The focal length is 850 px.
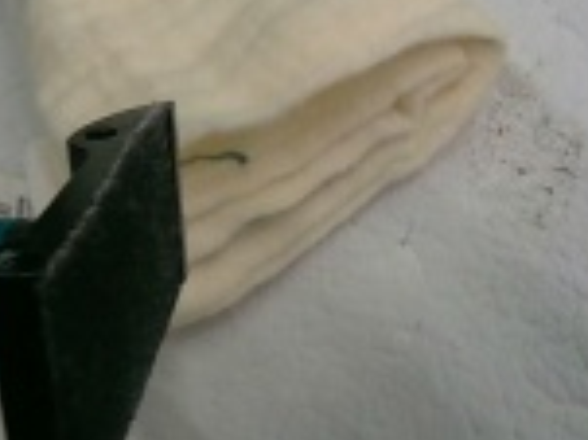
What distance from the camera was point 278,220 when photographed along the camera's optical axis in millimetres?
134

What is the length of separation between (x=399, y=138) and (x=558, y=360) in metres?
0.042

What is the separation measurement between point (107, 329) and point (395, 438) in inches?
2.62

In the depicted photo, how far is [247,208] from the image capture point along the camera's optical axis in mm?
115

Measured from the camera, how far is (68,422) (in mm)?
67

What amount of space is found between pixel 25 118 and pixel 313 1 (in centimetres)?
7.9

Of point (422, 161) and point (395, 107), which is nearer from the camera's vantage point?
point (395, 107)

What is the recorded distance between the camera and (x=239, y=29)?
11.5 cm

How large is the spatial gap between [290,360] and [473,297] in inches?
1.21

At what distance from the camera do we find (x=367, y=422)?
0.427 feet

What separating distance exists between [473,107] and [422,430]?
56 mm

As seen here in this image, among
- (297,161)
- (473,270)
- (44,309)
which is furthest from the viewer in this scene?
(473,270)

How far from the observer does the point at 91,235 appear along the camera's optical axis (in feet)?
0.239

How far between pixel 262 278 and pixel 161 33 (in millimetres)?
44

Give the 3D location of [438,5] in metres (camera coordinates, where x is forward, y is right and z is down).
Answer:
(0.111, 0.019, -0.029)

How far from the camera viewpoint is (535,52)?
156 millimetres

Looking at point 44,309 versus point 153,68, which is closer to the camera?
point 44,309

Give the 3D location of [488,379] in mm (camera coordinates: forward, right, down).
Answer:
(130, 30, 24)

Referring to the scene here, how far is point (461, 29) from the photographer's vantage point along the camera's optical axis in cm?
11.2

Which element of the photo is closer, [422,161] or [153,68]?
[153,68]

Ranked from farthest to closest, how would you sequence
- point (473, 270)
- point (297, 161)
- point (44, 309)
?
point (473, 270)
point (297, 161)
point (44, 309)

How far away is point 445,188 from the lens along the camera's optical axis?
0.146 meters

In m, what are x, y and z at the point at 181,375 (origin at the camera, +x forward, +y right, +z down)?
(0.139, -0.018, 0.024)
